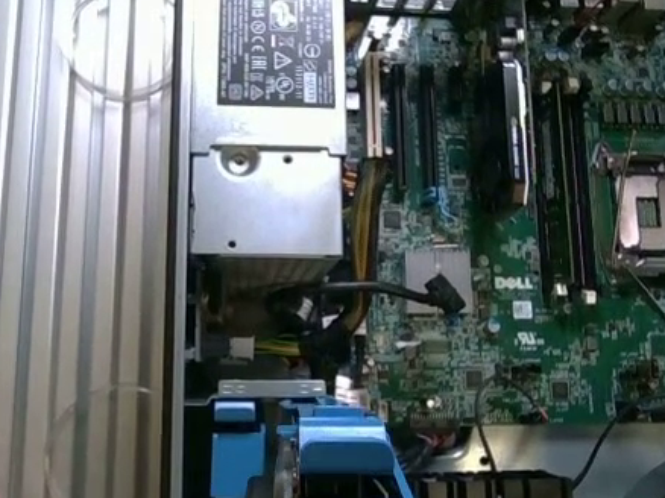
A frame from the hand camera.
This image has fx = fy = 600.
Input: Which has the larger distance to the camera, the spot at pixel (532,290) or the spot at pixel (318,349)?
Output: the spot at pixel (532,290)
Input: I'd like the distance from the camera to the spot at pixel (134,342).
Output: around 39.3 centimeters
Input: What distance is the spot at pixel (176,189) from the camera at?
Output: around 23.9 centimeters
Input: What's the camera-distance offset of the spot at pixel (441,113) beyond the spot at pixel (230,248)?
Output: around 18.8 centimeters
